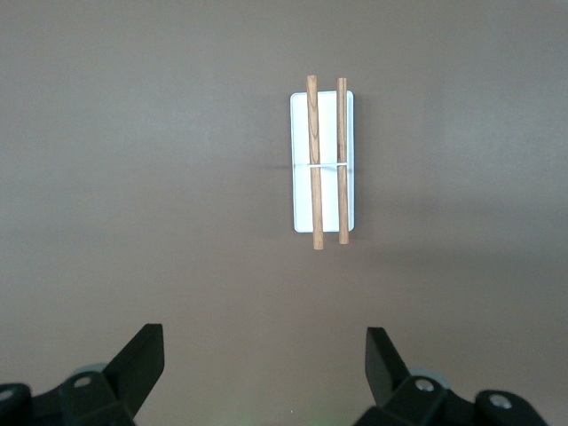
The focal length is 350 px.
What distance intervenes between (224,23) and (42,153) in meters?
0.411

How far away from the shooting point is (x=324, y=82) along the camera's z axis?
1.914ft

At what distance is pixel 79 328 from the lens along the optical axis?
686 millimetres

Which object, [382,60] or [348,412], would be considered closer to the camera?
[382,60]

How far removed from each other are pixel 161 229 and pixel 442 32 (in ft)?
1.951

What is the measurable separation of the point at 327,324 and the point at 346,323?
0.121ft

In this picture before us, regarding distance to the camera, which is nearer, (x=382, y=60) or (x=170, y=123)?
(x=382, y=60)

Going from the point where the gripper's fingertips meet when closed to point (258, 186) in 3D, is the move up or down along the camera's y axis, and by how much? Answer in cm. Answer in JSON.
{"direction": "up", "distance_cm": 11.6}

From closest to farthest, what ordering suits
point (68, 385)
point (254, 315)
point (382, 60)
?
1. point (68, 385)
2. point (382, 60)
3. point (254, 315)

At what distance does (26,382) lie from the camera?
712 millimetres

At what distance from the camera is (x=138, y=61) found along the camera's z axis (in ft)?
1.955

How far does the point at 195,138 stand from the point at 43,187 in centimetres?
30.9

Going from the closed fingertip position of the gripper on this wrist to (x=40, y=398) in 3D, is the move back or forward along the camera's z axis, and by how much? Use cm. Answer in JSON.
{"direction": "back", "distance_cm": 6.0}

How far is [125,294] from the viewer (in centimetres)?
66.8

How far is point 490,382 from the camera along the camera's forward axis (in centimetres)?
65.0

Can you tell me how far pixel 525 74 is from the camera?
56.2cm

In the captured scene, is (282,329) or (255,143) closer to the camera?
(255,143)

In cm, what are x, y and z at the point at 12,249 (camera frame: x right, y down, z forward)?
(-53.5, 6.5, 66.6)

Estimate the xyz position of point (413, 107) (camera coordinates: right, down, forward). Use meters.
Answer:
(0.214, -0.185, 0.581)

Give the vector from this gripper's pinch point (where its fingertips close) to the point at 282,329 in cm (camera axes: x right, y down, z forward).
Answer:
(0.2, 15.4, 49.5)

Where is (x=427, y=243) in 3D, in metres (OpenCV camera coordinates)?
(0.252, 0.048, 0.616)

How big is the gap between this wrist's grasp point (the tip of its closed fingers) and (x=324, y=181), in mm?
436

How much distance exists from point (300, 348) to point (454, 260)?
33.1cm

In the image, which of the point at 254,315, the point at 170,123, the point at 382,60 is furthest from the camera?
the point at 254,315

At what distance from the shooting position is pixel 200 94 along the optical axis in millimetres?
599

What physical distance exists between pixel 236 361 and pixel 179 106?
494 millimetres

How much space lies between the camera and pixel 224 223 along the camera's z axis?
633 millimetres
